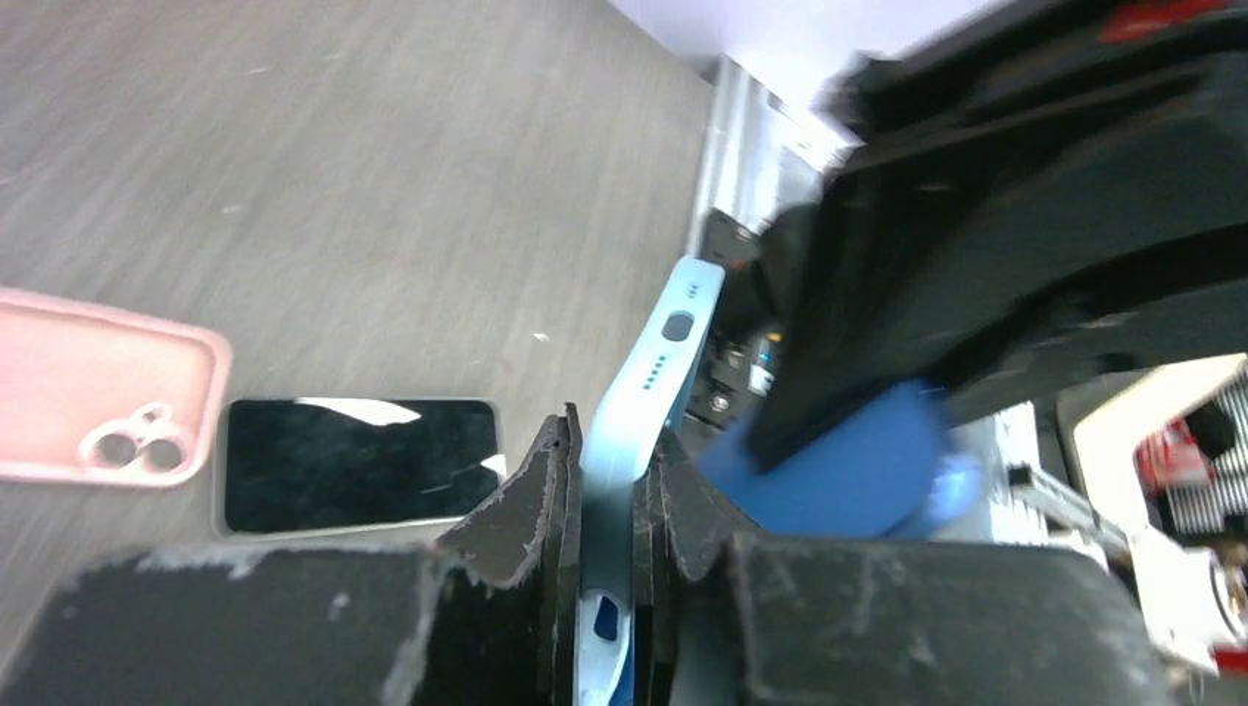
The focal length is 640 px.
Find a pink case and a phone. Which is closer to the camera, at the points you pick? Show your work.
Pink case: pixel (115, 374), depth ~ 29.0 cm
Phone: pixel (340, 464), depth ~ 33.1 cm
Depths: 29.0 < 33.1
Closer to the camera: pink case
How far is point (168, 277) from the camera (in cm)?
31.6
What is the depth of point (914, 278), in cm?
12.9
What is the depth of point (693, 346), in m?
0.127
